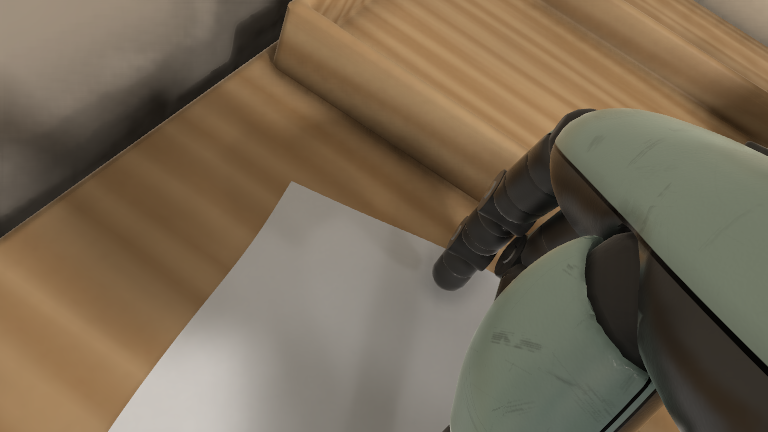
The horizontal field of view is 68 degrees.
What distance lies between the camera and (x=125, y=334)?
0.17 metres

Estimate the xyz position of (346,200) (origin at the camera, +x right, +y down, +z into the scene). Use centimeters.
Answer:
(-1.5, -0.6, 23.1)

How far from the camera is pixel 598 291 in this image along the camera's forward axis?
85 millimetres

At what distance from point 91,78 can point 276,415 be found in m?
0.15

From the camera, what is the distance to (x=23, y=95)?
195 millimetres

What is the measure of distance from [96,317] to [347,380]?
0.08 meters

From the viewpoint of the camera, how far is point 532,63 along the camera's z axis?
331 millimetres

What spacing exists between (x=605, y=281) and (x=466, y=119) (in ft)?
0.52

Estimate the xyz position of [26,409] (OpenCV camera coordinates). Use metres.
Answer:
(-0.094, 0.051, 0.150)

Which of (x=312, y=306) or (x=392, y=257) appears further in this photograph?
(x=392, y=257)

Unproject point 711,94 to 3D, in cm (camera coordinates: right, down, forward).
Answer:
(21.1, -7.8, 36.9)

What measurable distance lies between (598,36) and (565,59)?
0.05 metres

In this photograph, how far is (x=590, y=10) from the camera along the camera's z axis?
1.216ft

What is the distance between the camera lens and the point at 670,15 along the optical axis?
1.548 ft

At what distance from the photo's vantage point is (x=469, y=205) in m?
0.26

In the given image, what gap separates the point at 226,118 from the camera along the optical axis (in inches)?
9.23

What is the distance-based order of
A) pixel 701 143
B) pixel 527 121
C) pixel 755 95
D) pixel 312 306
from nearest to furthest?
pixel 701 143 → pixel 312 306 → pixel 527 121 → pixel 755 95

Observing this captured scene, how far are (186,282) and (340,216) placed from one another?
64 millimetres

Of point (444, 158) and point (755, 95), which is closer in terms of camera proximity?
point (444, 158)

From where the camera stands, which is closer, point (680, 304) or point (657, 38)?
point (680, 304)

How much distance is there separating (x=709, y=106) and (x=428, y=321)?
279mm

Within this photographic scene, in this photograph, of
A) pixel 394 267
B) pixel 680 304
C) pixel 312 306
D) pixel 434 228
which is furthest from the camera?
pixel 434 228

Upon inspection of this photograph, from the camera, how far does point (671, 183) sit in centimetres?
8.4
